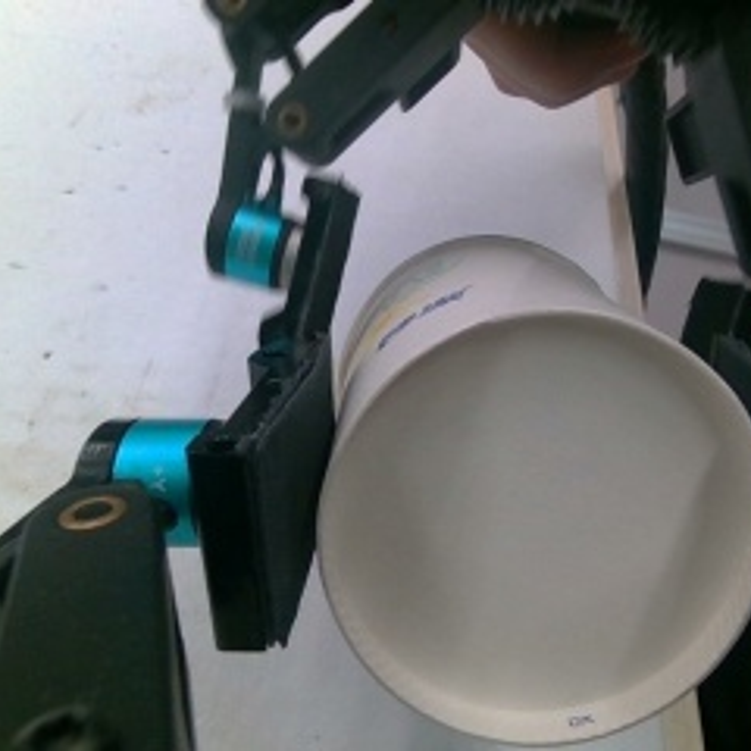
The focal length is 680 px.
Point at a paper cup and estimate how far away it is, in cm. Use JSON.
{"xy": [546, 524], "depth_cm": 8.1}
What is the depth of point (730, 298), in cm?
12.1
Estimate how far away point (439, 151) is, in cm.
31.6
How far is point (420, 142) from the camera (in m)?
0.319
